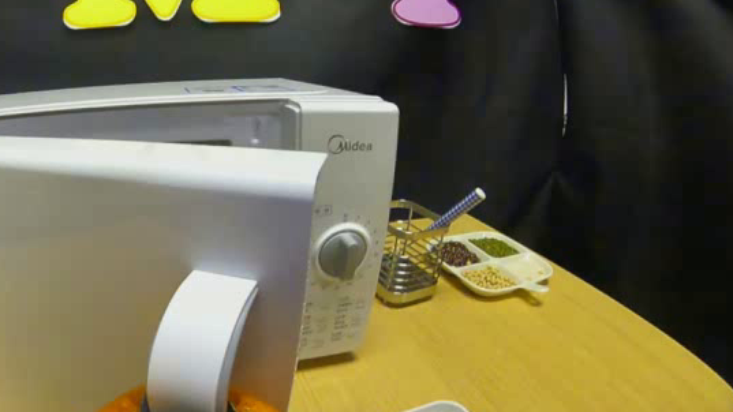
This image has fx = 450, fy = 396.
Operator: Can you tell how far the white microwave located at x=346, y=133 is from the camera? Answer in a sentence.
Robot: The estimated depth of the white microwave located at x=346, y=133 from the camera is 0.274 meters.
Operator: Depth reading at pixel x=492, y=142? Answer in a sentence.
Robot: The distance between the lens and pixel x=492, y=142 is 0.873 meters.
Operator: Along the viewing direction, how far away is pixel x=412, y=285? Answer in a sentence.
Robot: From the viewpoint of this photo, pixel x=412, y=285 is 0.488 meters away.
Operator: Can you tell how far pixel x=470, y=198 is from the camera? Answer in a sentence.
Robot: Seen from the camera, pixel x=470, y=198 lies at a depth of 0.442 meters.
Operator: Range to pixel x=548, y=22? Answer in a sentence.
Robot: Pixel x=548, y=22 sits 0.876 meters from the camera.
Operator: 1.4 meters — is pixel x=543, y=100 closer than that to the camera? Write 1 for yes and 0 for no.
Robot: 1
Operator: distance camera pixel x=374, y=153
Answer in a sentence.
Robot: Looking through the camera, pixel x=374, y=153 is about 0.289 meters away.
Operator: What's the range from the camera to pixel x=329, y=22? Answer in a sentence.
Robot: The camera is separated from pixel x=329, y=22 by 0.668 meters.
